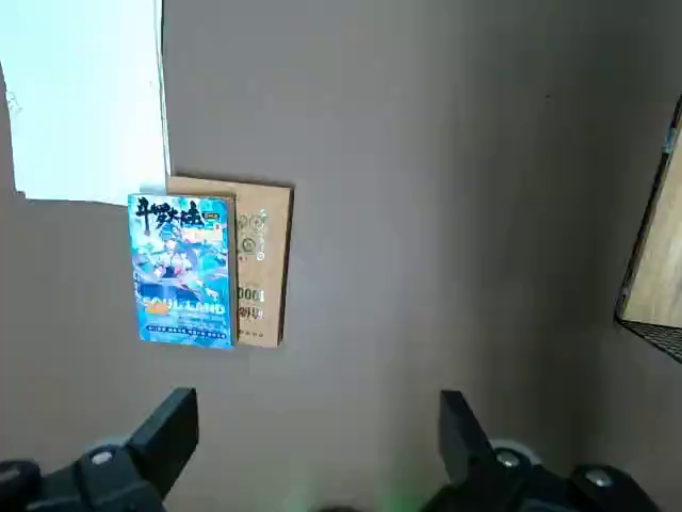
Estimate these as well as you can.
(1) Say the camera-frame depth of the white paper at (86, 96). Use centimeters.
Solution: 55.2 centimeters
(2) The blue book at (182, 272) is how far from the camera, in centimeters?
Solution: 56.5 centimeters
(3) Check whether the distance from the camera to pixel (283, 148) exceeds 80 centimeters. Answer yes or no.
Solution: no
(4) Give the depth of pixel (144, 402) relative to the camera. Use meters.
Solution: 0.662 meters
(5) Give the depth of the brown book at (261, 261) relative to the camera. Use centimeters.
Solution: 57.6 centimeters
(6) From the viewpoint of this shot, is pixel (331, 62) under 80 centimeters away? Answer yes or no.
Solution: yes
